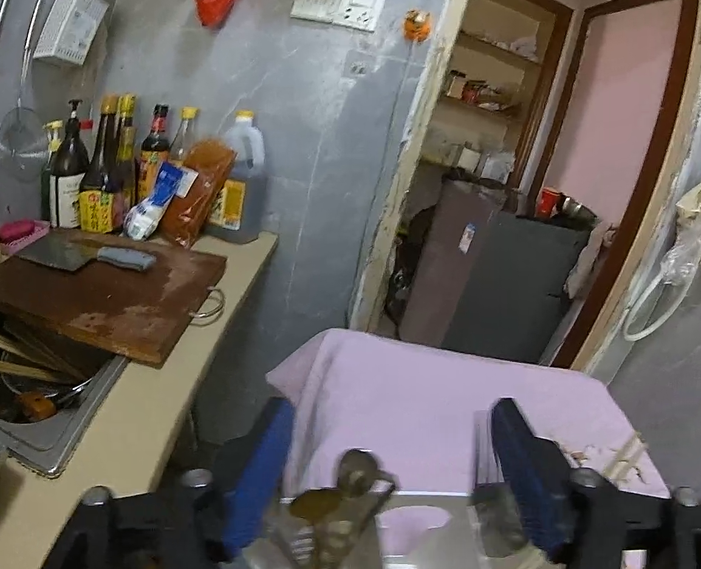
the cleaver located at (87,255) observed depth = 475mm
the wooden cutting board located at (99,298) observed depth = 402mm
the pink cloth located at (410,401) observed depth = 421mm
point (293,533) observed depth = 153mm
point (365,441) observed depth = 356mm
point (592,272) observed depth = 1154mm
